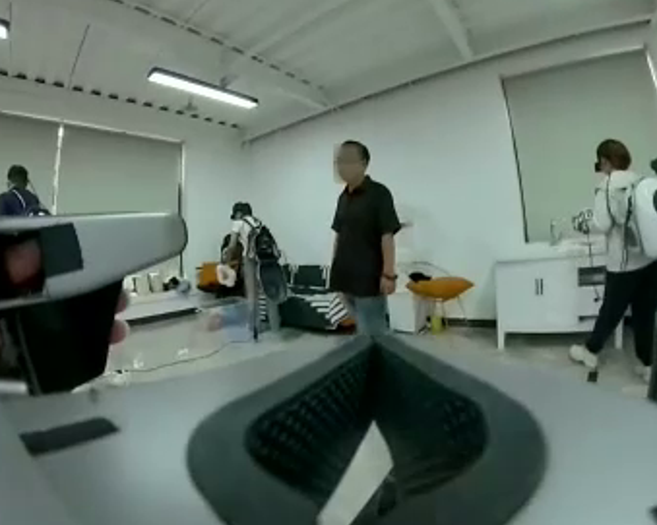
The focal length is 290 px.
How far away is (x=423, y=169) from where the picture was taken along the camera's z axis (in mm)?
2806

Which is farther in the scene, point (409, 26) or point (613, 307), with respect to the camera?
point (409, 26)

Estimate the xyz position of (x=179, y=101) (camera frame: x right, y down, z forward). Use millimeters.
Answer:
(-2052, -2000, 3334)

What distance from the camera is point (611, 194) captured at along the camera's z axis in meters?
1.136

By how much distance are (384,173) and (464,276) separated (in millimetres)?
1402

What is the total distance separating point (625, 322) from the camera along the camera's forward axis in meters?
1.747

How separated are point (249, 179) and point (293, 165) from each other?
3.448ft

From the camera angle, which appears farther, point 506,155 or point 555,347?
point 506,155

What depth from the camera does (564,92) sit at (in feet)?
6.023

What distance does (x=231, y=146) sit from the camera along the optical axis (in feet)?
14.458

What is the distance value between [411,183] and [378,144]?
24.73 inches

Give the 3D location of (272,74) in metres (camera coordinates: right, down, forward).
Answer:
(-0.645, -1.898, 2.620)

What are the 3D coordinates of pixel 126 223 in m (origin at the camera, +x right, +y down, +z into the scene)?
(-0.091, -0.013, 0.121)

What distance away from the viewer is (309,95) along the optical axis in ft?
9.986

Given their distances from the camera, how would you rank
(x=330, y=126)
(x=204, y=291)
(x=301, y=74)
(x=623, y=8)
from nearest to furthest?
(x=623, y=8) → (x=301, y=74) → (x=330, y=126) → (x=204, y=291)

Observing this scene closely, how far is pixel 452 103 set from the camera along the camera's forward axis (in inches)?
97.85

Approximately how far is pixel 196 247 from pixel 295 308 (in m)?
2.001

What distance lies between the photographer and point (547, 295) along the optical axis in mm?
1838

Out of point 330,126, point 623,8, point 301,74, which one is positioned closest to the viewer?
point 623,8

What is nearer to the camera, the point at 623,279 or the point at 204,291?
the point at 623,279

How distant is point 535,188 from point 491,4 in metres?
1.691

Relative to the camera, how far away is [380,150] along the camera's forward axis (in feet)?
10.131

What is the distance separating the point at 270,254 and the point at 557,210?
2848 millimetres
